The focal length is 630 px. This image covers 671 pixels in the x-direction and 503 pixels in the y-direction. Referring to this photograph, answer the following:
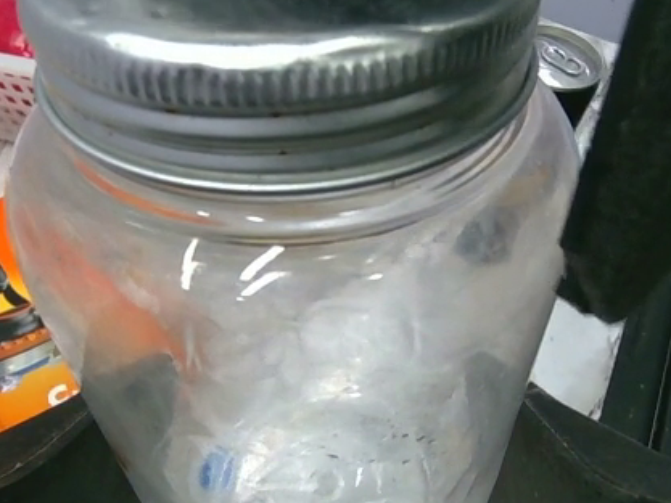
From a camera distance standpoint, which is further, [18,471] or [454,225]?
[18,471]

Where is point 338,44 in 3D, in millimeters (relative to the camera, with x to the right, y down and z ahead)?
(0, -15, 47)

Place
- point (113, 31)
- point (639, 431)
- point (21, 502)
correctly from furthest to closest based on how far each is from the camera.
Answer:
point (639, 431), point (21, 502), point (113, 31)

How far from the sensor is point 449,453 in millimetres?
82

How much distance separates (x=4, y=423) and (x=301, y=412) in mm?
310

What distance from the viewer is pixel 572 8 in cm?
67.6

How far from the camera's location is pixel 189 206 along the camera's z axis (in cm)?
5.5

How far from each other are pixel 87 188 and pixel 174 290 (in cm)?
1.2

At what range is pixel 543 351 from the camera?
394 millimetres

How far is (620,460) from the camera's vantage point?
8.1cm

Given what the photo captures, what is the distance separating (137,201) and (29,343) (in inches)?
13.07

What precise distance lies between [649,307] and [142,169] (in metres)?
0.444

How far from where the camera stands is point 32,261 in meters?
0.067

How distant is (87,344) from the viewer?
6.8cm

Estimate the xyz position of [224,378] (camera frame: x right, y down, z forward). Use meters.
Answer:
(-0.011, 0.013, 0.063)

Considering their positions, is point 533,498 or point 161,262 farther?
point 533,498

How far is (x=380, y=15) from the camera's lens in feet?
0.159

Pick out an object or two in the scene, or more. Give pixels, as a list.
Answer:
- clear glass jar (296, 346)
